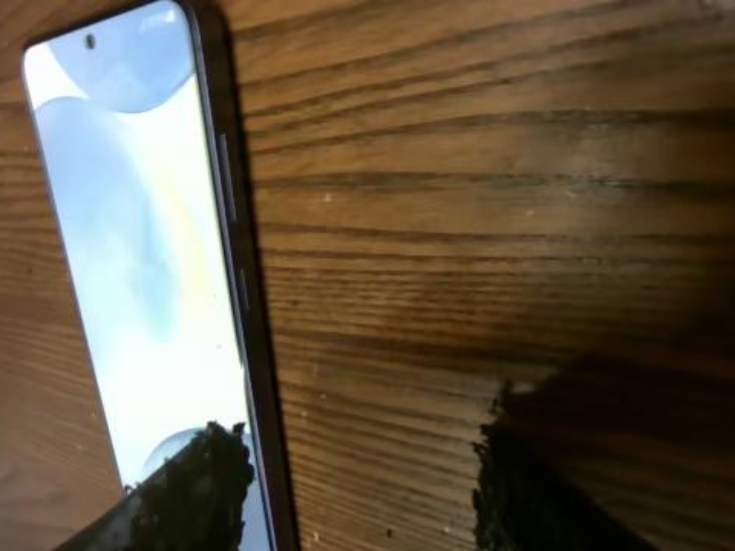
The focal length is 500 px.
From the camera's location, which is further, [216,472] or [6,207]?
[6,207]

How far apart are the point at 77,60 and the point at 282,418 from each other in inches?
4.03

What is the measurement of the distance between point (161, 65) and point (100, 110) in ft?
0.088

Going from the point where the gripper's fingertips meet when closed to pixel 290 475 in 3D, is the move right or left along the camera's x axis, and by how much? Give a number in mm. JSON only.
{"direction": "left", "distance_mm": 21}

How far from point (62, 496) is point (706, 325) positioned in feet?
0.851

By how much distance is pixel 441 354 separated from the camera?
0.098 m

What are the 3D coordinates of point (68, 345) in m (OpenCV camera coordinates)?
(-0.109, 0.026, 0.181)

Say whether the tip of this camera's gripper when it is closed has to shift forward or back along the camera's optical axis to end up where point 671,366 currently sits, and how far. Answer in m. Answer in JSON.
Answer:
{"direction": "back", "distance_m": 0.019}

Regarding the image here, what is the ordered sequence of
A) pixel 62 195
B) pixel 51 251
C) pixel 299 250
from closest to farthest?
pixel 299 250 → pixel 62 195 → pixel 51 251

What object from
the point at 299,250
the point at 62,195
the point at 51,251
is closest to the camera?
the point at 299,250

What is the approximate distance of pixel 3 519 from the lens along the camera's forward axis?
28.1 centimetres

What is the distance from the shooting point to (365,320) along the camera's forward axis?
10.5 centimetres

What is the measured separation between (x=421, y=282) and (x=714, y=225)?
48 mm

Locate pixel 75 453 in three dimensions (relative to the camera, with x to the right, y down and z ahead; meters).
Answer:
(-0.120, 0.073, 0.203)

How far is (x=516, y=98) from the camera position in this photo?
7.8 cm

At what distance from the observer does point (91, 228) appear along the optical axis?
13.6cm

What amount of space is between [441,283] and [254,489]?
7.6 centimetres

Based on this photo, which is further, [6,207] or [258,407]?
[6,207]

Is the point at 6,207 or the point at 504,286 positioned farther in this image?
the point at 6,207

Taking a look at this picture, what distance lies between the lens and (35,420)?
0.711 ft

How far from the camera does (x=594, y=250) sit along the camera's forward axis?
0.078 m

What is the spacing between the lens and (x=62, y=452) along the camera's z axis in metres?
0.211

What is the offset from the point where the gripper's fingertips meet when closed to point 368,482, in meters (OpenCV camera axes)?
(0.000, 0.015, 0.023)

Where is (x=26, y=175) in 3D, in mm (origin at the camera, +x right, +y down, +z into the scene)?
(-114, -34, 165)

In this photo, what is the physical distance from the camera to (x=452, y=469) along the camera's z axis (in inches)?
4.08

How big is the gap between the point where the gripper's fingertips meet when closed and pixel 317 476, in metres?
0.039

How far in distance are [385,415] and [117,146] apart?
9.1 centimetres
